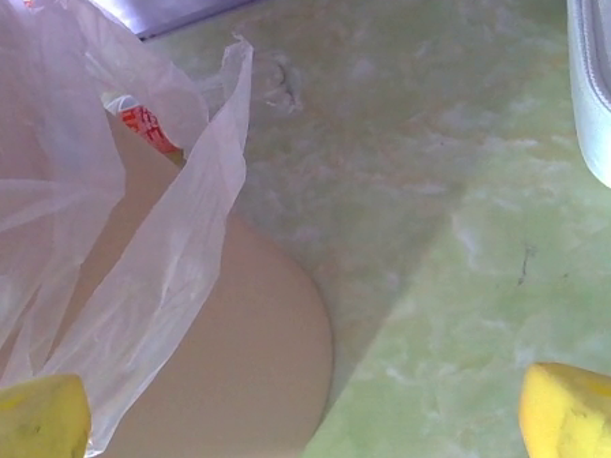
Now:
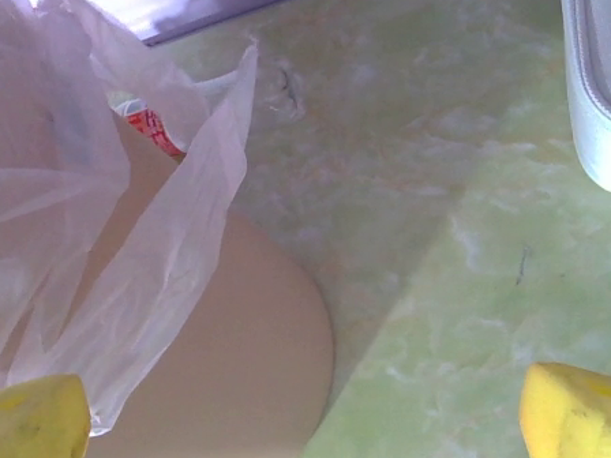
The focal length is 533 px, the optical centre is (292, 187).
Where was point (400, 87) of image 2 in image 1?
[400, 83]
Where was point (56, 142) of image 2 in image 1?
[45, 148]
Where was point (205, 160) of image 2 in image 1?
[205, 168]
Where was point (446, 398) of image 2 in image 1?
[448, 400]
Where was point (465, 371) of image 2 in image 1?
[467, 372]
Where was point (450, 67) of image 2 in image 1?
[451, 62]
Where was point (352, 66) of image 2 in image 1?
[351, 60]
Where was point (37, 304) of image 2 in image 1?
[25, 322]
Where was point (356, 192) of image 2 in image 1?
[355, 190]
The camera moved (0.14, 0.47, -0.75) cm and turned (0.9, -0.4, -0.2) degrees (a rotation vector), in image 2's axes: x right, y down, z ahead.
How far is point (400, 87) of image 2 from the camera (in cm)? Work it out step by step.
Match in image 1: (400, 83)
Lens distortion: small
With the camera's turn undone = (400, 83) rotated by (-0.9, 0.4, 0.2) degrees = (404, 92)
Disparity in y = 92 − 87 = 5 px, too small to triangulate
Estimated depth ≈ 43.6 cm
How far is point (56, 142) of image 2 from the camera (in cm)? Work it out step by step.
Match in image 1: (45, 148)
Lens distortion: small
With the camera's turn undone = (45, 148) rotated by (-0.9, 0.4, 0.2) degrees = (50, 156)
Disparity in y = 156 − 142 = 14 px
Pixels from centre = 156 − 187 = -31 px
Depth = (focal length × move down − pixels from centre × move ahead) / disparity = (533 × 0.47 − (-31) × (-0.75)) / 14 = (250.51 − 23.25) / 14 = 227.26 / 14 = 16.2 cm
